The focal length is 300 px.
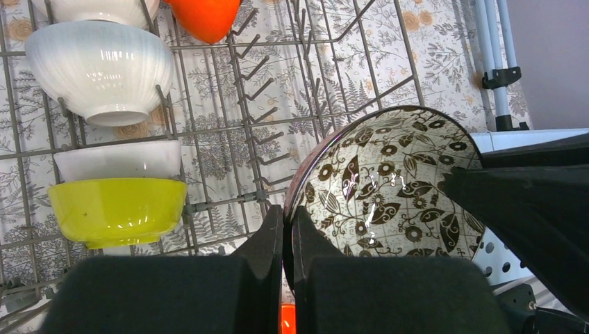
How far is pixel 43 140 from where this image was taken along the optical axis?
1.106ft

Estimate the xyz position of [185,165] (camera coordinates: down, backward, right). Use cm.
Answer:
(-0.5, -38.2, -14.2)

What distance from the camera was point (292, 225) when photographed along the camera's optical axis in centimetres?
11.7

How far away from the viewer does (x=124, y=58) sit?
0.247m

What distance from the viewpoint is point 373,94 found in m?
0.492

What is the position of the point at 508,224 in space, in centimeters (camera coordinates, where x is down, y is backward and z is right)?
(2.6, -14.1, 10.1)

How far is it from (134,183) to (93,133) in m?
0.171

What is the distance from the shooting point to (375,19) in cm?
51.4

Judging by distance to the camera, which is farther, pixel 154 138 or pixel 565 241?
pixel 154 138

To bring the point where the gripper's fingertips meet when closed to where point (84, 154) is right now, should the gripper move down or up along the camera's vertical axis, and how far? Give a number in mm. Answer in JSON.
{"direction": "up", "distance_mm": 32}

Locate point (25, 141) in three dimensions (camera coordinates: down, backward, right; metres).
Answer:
(-0.032, -0.332, -0.304)

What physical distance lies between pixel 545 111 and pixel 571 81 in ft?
0.240

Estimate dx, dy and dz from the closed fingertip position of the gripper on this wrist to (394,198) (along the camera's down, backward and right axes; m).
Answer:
(-0.001, -0.040, 0.065)

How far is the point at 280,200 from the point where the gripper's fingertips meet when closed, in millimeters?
269

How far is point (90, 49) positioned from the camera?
236 millimetres

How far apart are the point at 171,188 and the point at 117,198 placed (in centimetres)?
4.3

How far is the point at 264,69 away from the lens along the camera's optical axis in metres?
0.436

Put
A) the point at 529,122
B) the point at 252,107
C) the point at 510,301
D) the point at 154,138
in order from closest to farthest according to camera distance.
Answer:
the point at 154,138
the point at 252,107
the point at 510,301
the point at 529,122

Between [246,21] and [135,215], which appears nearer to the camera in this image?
[135,215]

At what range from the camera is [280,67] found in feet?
1.459

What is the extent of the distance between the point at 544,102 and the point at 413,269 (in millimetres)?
822

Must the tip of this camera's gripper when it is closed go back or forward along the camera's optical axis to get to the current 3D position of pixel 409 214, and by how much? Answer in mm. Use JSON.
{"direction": "forward", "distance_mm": 37}

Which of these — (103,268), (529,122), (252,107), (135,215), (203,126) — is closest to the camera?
(103,268)

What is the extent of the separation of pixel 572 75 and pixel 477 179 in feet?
2.218

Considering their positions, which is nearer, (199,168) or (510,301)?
(199,168)

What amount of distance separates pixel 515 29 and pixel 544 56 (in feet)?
0.299

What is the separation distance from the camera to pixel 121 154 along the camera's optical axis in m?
0.257
